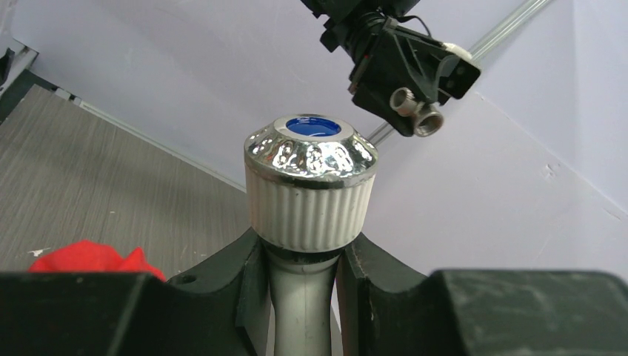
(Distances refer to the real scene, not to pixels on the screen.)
Question: How far would I have to move to get from point (127, 130) to point (155, 190) in a straight line?
Answer: 179 mm

Question: How far would I have to move to get from point (483, 86) to point (332, 256) in a straight line?
Answer: 848 mm

Question: How far would I have to move to get from point (365, 177) to point (83, 119) in a straight line?
Answer: 668 mm

Question: Given point (332, 256) and point (83, 119), return the one closer to the camera.
Answer: point (332, 256)

Question: I want to know how far point (236, 100) is from the camera.
Answer: 766 mm

